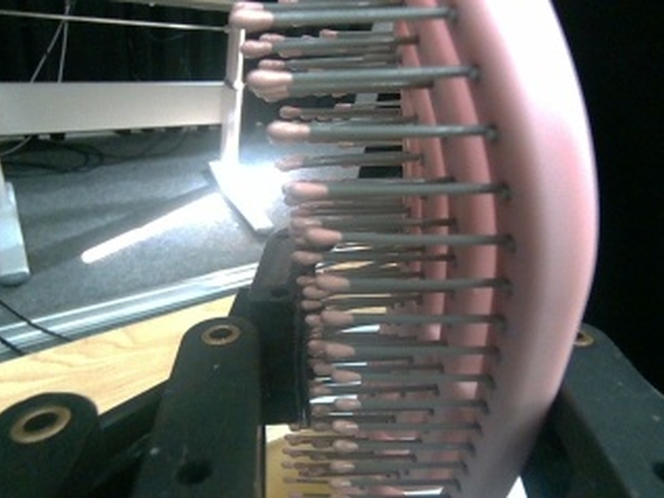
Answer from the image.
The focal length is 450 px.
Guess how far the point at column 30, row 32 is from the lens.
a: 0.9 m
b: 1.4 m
b
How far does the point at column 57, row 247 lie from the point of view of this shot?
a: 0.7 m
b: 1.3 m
b
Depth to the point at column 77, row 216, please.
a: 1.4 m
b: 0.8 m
a
